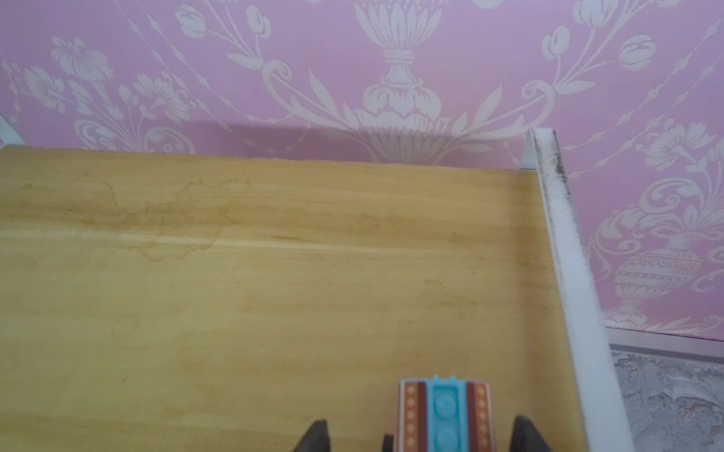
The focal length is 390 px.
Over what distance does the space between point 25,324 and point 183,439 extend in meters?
0.083

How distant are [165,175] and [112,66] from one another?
21.5 centimetres

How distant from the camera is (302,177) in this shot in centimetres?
20.1

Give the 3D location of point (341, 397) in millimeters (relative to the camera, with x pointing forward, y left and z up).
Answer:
(133, 6, -54)

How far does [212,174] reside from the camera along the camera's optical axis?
20.8 cm

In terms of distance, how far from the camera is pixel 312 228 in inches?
7.07

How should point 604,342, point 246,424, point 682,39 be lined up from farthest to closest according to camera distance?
point 682,39 → point 246,424 → point 604,342

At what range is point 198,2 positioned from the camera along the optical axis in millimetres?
299

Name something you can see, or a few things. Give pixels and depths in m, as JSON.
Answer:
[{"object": "pink-blue truck", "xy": [445, 451], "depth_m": 0.090}, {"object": "side rail", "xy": [573, 301], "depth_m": 0.116}]

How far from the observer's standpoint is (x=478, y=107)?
300 millimetres

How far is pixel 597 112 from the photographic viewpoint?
10.87 inches

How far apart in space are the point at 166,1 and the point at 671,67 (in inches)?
14.35

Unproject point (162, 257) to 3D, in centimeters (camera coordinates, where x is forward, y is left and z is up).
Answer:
(17.9, 8.3, -1.2)

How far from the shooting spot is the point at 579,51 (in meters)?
0.248

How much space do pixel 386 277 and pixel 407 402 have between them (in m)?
0.064

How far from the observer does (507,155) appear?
1.065 ft

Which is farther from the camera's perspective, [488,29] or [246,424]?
[488,29]

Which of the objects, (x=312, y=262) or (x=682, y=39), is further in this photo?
(x=682, y=39)
